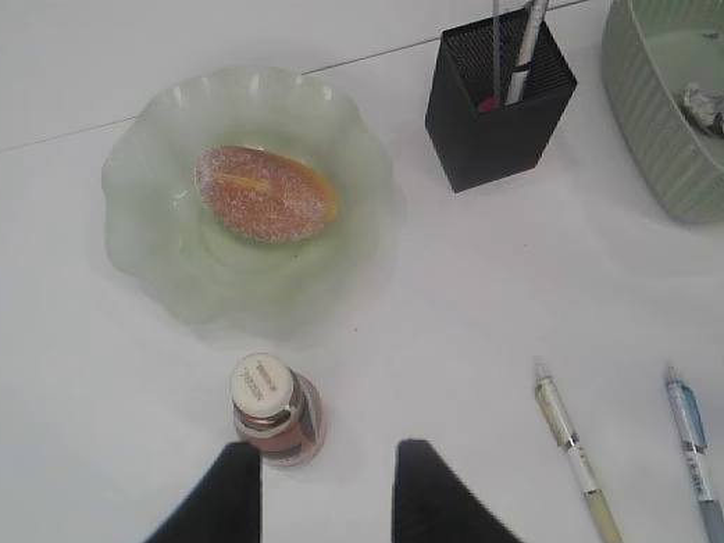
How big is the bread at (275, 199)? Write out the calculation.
True size ≈ 11.3 cm
Endpoints: (194, 174), (334, 218)
Apparent size = sqrt((334 - 194)^2 + (218 - 174)^2) = 147 px
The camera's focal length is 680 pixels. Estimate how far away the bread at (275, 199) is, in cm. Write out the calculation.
Depth = focal length * true size / apparent size = 680 * 11.3 / 147 = 52.3 cm
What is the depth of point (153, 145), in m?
0.54
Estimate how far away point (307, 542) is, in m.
0.48
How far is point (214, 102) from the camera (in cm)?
54.9
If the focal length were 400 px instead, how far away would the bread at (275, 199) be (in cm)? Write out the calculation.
Depth = focal length * true size / apparent size = 400 * 11.3 / 147 = 30.7 cm
